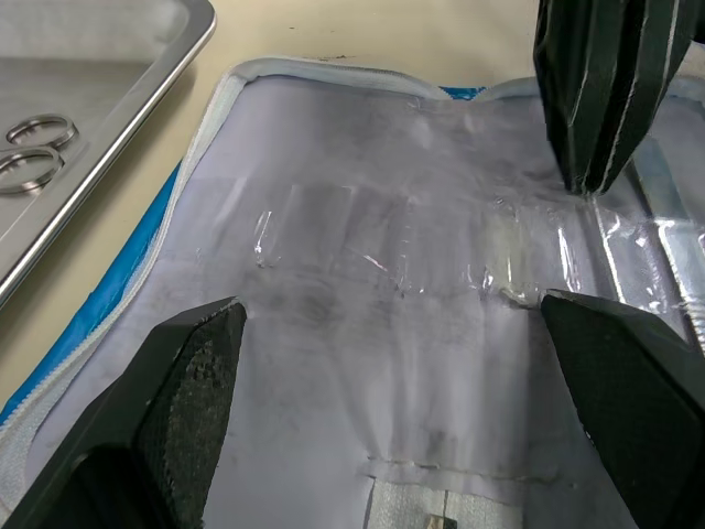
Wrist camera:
How far away does the spot at column 29, row 391 sit from the point where this was shot?
A) 0.024 m B) 0.049 m C) 0.098 m D) 0.012 m
Answer: C)
Can you tell how far the spot at column 692, row 166 is from the camera?
A) 0.078 m B) 0.125 m
Answer: B)
How far apart are the spot at column 546, row 337 and the spot at column 258, row 483 in real space, point to point?
A) 0.320 m B) 0.149 m C) 0.069 m
Answer: C)
Need depth of the spot at column 585, row 267 from the camera.
A) 0.107 m B) 0.207 m
Answer: A)
How far from the spot at column 692, row 166 is the spot at column 700, row 83?
A) 0.024 m B) 0.084 m C) 0.158 m D) 0.045 m
Answer: D)
The spot at column 55, row 392 and the spot at column 700, row 83: which one is nearer to the camera?
A) the spot at column 55, row 392 B) the spot at column 700, row 83
Answer: A)
What distance separates the spot at column 258, row 483 from the camera?
A) 0.025 m B) 0.083 m C) 0.046 m
Answer: B)
What's the distance between the spot at column 55, row 392 and the spot at column 585, row 267?
A) 0.129 m B) 0.059 m
Answer: A)
